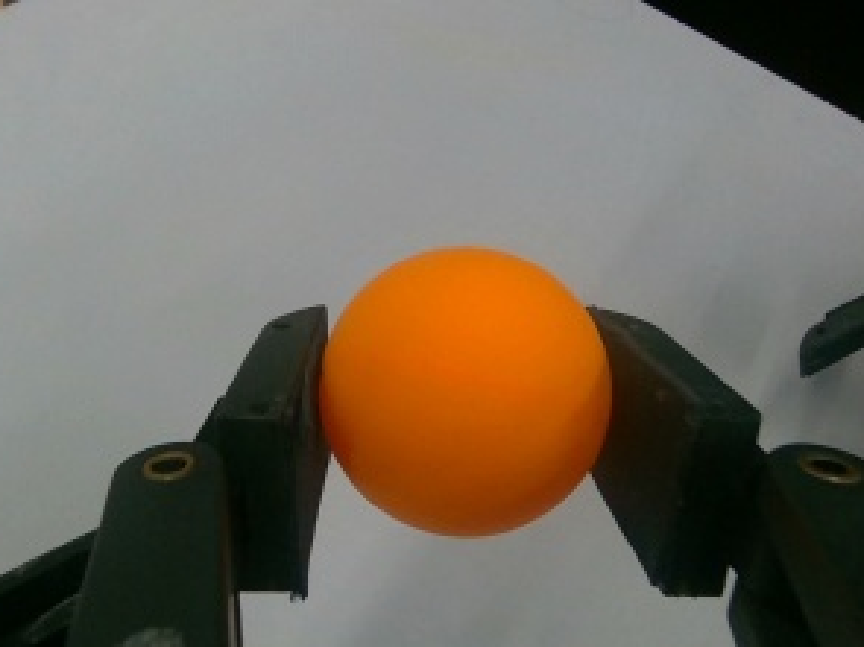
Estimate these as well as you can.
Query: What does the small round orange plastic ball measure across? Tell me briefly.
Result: That'd be about 41 millimeters.
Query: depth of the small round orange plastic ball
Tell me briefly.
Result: Maybe 82 millimeters.
